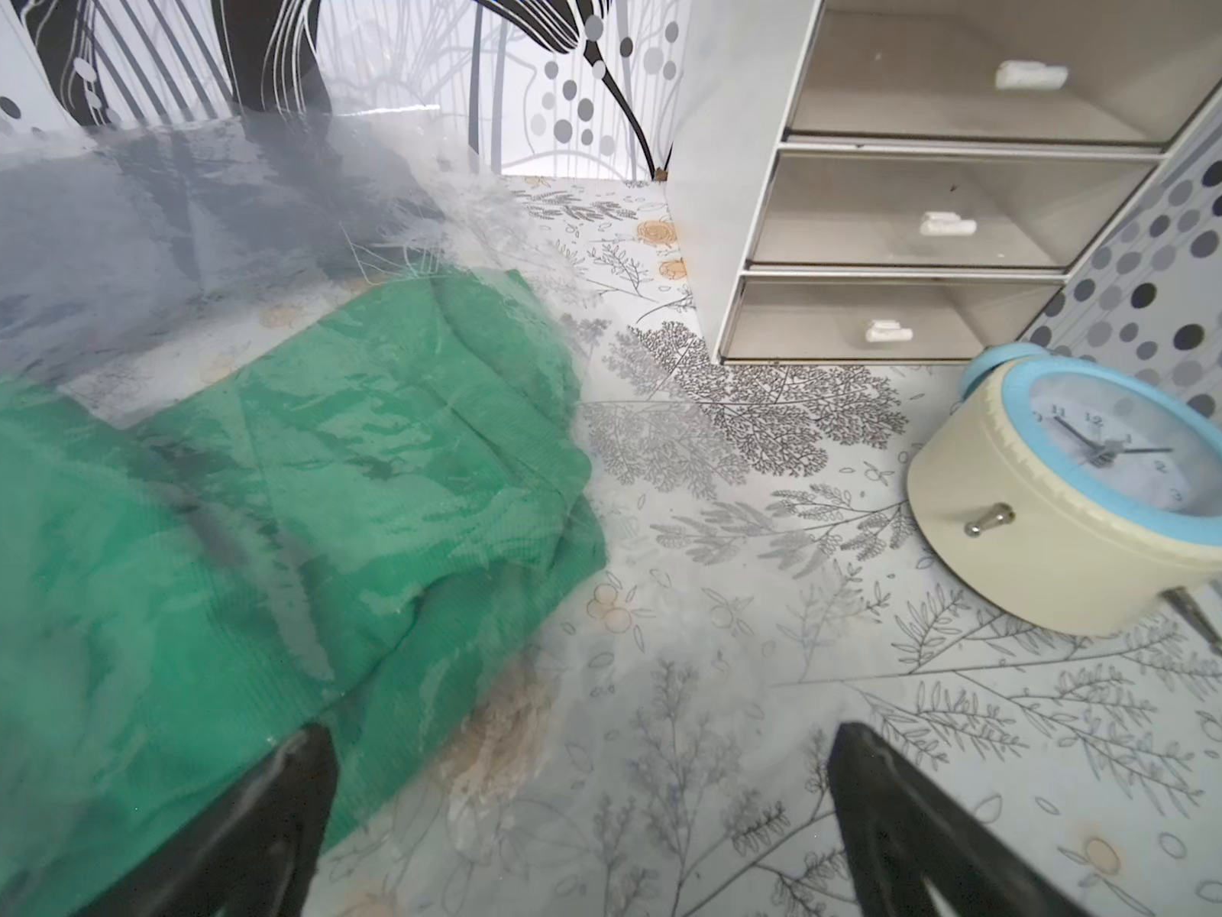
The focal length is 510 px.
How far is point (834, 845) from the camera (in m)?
0.145
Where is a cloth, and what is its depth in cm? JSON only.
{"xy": [234, 571], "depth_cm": 15.6}
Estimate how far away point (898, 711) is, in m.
0.167
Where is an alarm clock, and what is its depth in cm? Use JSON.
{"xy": [1085, 501], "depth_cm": 15.4}
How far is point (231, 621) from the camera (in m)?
0.147
